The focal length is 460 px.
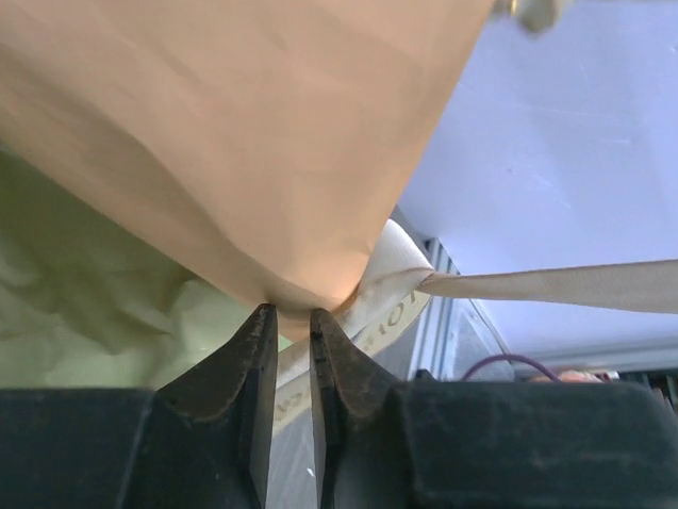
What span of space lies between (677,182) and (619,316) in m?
0.238

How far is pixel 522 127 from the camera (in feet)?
1.721

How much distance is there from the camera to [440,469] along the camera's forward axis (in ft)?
0.103

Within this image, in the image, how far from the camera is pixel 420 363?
0.547m

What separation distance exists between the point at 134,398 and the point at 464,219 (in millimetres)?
628

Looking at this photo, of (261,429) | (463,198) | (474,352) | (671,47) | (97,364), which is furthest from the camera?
(474,352)

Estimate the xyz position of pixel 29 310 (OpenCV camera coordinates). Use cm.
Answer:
(-15.8, 2.8, 22.0)

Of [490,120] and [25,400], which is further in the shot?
[490,120]

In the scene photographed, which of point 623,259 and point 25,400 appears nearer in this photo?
point 25,400

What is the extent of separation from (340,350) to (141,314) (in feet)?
0.666

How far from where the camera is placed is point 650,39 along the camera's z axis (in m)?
0.443

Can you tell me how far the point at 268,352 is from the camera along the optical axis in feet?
0.394

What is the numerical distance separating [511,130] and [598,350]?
1.383ft

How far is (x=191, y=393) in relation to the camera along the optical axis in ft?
0.246

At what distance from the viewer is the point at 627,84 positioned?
0.473 m

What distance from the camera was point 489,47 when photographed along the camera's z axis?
47.4cm

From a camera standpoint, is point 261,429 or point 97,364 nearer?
point 261,429

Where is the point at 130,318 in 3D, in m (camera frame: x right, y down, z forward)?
(-0.123, 0.038, 0.260)

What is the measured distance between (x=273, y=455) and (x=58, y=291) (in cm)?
19.1

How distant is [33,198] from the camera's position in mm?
231

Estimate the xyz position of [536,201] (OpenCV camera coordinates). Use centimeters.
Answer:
(24.2, -6.5, 58.7)

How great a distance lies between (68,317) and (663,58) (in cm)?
53.9

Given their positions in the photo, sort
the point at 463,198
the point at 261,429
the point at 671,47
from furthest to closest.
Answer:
1. the point at 463,198
2. the point at 671,47
3. the point at 261,429
